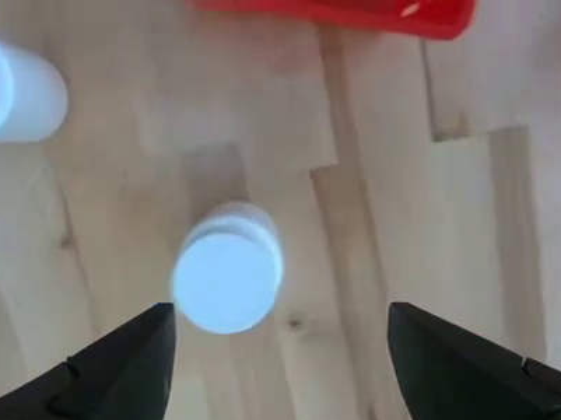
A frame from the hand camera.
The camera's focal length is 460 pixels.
Question: Can you say whether the gripper must move left to come in line with the red basket at (424, 25), which is not moving? Format: JSON
Answer: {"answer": false}

Question: In which vertical direction, as seen in the image, should the gripper move to get closer to the red basket at (424, 25)? Format: JSON
Answer: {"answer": "up"}

Question: Would 44 mm of travel straight ahead put the fingertips further forward than the red basket at (424, 25)? Format: JSON
Answer: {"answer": false}

